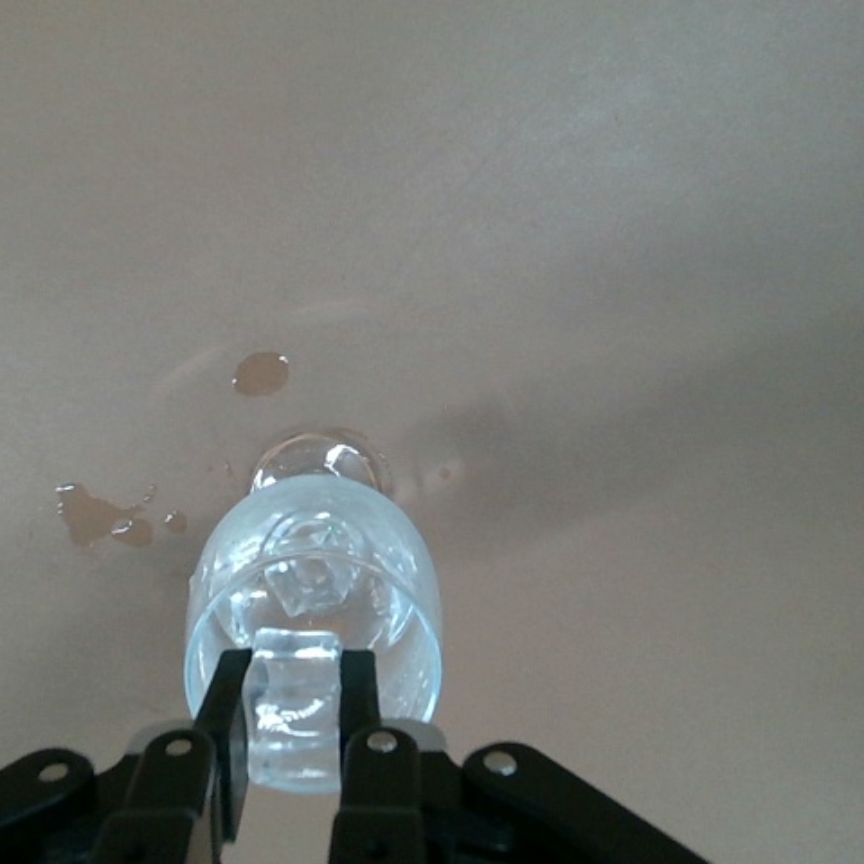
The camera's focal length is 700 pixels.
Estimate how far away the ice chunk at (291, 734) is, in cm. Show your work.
Physical size ≈ 3.4 cm
Edges: (290, 792), (293, 632)
Apparent size = √((293 - 290)² + (792 - 632)²) = 160 px
Distance from the camera = focal length × physical size / apparent size = 700 × 3.4 / 160 = 14.9 cm
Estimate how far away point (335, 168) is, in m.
0.343
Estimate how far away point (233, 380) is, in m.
0.356
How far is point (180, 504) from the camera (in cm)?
36.4
